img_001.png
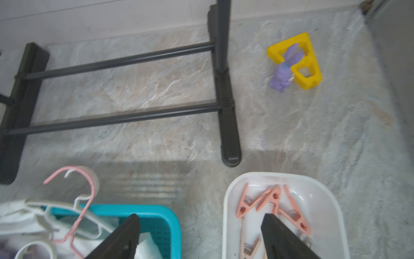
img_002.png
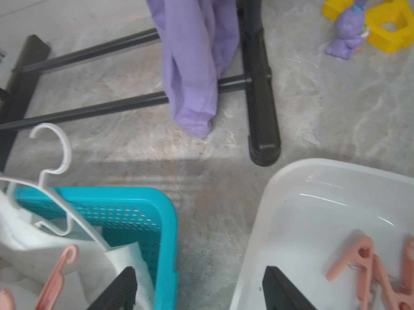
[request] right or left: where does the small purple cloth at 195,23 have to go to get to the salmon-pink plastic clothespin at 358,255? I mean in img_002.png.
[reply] right
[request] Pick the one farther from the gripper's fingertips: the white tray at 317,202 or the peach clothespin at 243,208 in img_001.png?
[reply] the white tray
